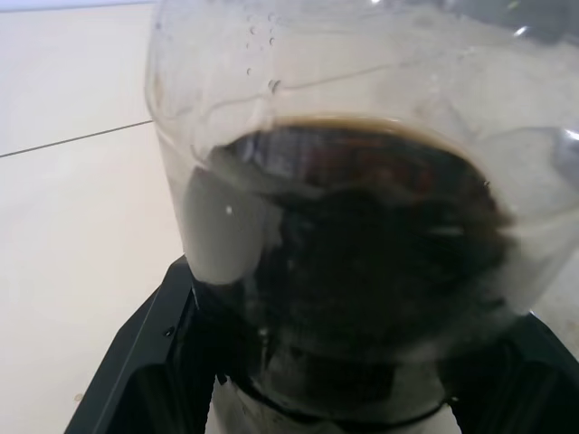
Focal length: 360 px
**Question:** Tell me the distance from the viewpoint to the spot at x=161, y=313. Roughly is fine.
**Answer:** Estimated at 0.07m.

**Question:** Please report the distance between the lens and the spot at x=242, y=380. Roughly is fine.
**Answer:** It's about 0.07m away.

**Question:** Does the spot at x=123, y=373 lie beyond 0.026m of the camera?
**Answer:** Yes.

